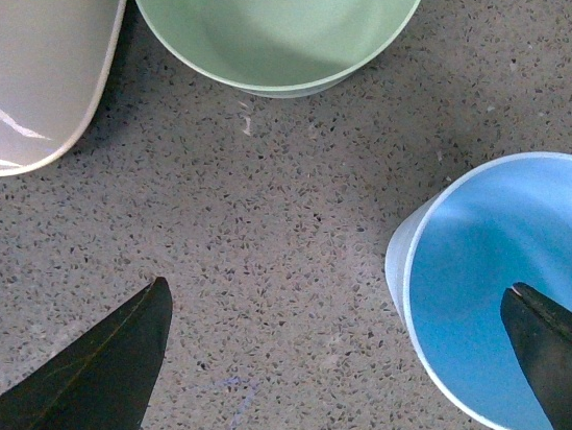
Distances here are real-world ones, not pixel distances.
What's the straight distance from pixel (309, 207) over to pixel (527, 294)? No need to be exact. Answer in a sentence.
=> It's about 12 cm.
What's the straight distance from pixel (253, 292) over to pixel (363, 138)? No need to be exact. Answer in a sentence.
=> It's about 9 cm.
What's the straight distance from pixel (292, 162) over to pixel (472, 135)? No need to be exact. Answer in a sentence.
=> It's about 9 cm.
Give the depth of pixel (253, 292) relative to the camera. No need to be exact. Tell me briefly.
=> Maybe 20 cm.
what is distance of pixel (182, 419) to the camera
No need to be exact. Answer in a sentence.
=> I'd say 19 cm.
